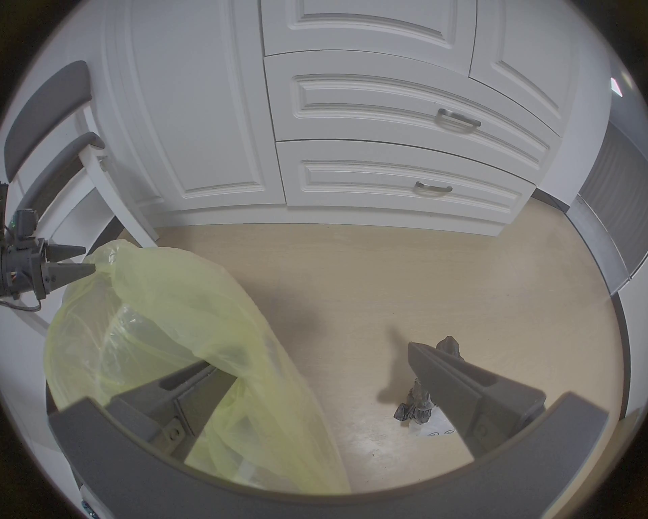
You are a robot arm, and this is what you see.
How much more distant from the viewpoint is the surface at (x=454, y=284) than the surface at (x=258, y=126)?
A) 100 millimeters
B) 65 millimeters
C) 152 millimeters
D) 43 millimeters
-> A
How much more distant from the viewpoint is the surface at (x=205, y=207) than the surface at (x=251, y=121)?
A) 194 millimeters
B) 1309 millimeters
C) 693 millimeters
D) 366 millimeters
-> A
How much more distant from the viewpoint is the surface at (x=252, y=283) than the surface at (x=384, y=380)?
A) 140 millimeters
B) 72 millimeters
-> A
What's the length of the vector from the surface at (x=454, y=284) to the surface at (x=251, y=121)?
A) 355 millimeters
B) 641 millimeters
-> B
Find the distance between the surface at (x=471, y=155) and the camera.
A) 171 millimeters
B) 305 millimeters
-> B
